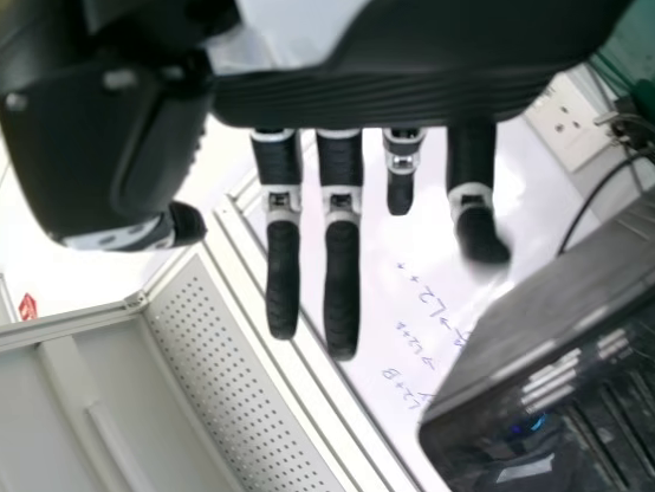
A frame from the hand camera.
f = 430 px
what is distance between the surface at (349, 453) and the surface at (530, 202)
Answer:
19.6cm.
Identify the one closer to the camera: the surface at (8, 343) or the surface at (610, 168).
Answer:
The surface at (610, 168).
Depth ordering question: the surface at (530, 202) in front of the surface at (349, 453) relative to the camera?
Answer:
Yes.
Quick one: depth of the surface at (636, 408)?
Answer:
8.3cm.
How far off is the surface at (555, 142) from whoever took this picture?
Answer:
17.7cm.
